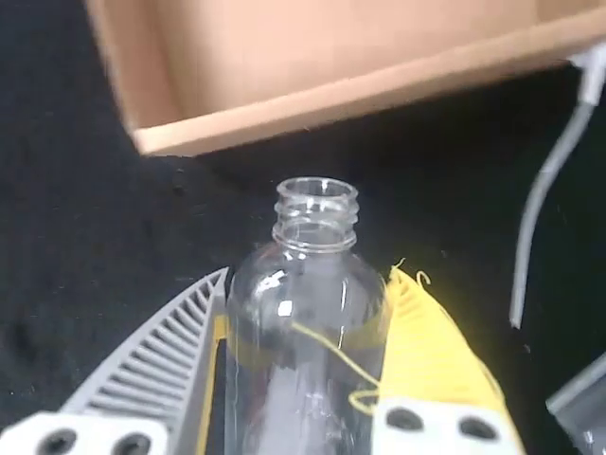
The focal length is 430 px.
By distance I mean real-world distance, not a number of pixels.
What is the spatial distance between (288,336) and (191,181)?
0.358ft

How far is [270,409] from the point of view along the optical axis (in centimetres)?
10.8

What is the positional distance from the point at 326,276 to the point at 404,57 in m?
0.116

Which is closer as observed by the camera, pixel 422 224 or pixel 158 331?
pixel 158 331

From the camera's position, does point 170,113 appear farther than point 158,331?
Yes

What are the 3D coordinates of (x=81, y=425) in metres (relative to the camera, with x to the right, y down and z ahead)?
(-0.035, 0.034, 0.072)

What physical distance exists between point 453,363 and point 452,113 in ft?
0.399

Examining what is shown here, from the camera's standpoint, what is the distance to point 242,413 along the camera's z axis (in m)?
0.114

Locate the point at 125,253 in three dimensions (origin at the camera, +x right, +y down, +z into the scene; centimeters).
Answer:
(-7.6, 1.5, 19.8)

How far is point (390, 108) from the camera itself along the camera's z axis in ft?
0.602

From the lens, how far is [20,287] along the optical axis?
8.00 inches

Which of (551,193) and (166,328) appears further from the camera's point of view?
(551,193)

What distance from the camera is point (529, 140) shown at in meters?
0.180

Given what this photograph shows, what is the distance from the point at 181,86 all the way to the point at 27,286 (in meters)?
0.118

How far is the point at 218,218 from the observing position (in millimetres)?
194

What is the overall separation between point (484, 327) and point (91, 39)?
8.42 inches

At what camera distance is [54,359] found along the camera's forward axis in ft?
0.669

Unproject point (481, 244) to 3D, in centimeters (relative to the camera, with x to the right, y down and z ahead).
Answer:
(8.1, 1.0, 18.5)

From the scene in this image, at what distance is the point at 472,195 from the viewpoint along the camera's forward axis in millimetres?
184

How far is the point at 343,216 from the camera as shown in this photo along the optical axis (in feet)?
0.364
